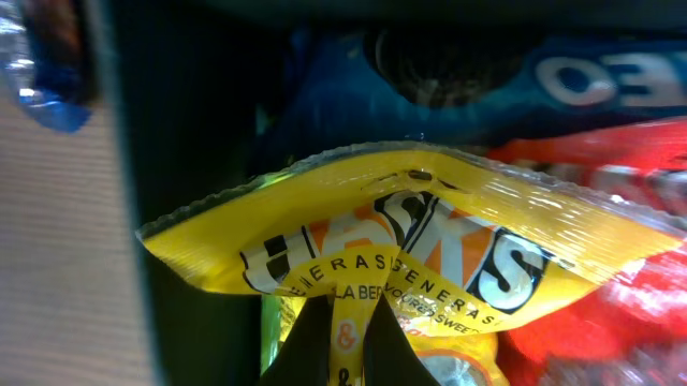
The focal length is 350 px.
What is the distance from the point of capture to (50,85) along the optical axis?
11.4 cm

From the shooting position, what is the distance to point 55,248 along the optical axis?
16.0 cm

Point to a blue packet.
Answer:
(515, 74)

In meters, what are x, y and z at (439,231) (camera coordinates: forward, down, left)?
(0.087, 0.010, -0.025)

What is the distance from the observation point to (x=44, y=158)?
0.479 feet

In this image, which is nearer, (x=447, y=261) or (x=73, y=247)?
(x=447, y=261)

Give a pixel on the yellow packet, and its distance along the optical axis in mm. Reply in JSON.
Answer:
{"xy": [408, 247], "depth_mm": 86}

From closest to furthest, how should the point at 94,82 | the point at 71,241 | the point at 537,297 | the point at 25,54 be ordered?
the point at 537,297, the point at 25,54, the point at 94,82, the point at 71,241

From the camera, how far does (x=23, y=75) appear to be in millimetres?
111

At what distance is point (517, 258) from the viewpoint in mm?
86

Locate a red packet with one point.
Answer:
(612, 311)

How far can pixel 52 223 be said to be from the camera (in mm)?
156

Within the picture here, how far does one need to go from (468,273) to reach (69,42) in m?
0.146

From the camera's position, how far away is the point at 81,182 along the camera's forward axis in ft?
0.487

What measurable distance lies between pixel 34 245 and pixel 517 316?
0.200 meters

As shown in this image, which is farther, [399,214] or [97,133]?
[97,133]

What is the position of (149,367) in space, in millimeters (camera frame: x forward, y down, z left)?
(177, 91, 98)

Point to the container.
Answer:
(204, 161)

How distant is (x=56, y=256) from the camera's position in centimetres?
16.1

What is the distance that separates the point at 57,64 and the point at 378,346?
0.133m

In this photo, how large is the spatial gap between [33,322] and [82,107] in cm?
12.6
